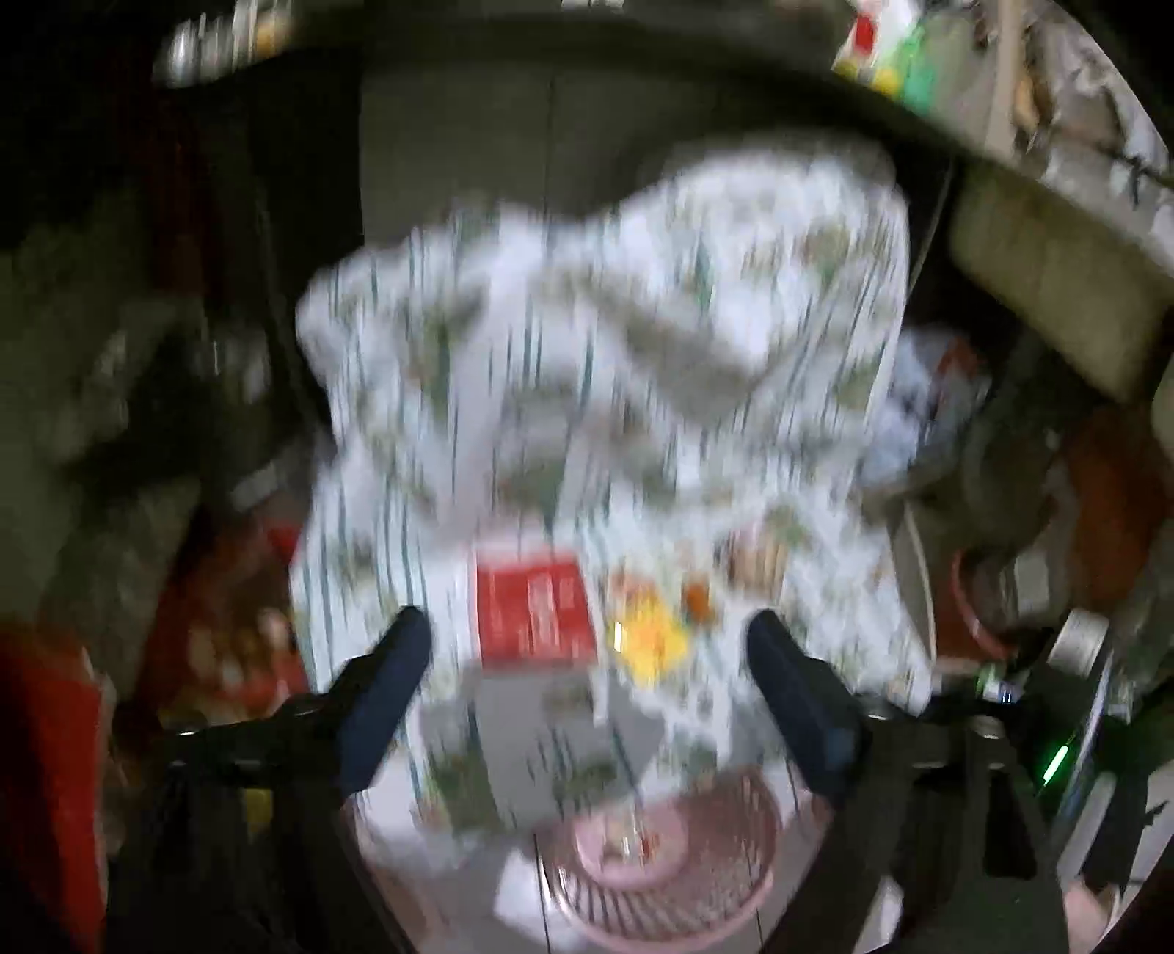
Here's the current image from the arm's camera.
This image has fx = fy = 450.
**Question:** Does the red packet located at (533, 613) measure less than 5 in from side to side?
**Answer:** yes

**Question:** What's the distance to the red packet located at (533, 613) from the camera position?
**Answer:** I'd say 14.5 in.

